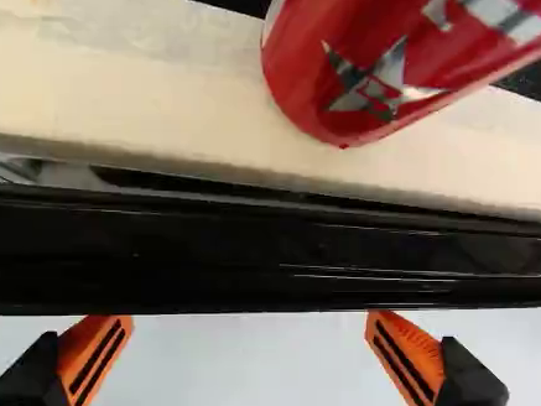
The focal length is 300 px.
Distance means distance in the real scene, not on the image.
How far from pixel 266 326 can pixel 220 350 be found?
0.16 meters

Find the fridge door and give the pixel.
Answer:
(240,258)

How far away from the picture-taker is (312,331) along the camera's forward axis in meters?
0.93

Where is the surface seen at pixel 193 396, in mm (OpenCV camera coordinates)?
(-222, 560, 777)

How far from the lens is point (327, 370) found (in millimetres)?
923

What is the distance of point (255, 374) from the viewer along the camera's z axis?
0.84 m

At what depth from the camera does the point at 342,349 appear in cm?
95.4

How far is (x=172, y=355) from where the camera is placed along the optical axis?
78.0 centimetres

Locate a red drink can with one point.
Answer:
(426, 45)

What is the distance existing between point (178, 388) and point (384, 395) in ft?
2.32

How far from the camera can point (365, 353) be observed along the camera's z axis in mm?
978

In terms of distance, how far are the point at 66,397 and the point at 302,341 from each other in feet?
2.99

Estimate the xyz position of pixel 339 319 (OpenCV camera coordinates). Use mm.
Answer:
(233, 396, 971)

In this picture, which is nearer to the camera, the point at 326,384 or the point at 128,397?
the point at 128,397

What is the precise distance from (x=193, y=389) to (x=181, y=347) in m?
0.13

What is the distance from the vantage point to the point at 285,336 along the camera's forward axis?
2.942 ft

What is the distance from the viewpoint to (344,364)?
3.108 ft

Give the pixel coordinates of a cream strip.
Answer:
(92, 76)

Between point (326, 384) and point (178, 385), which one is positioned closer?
point (178, 385)
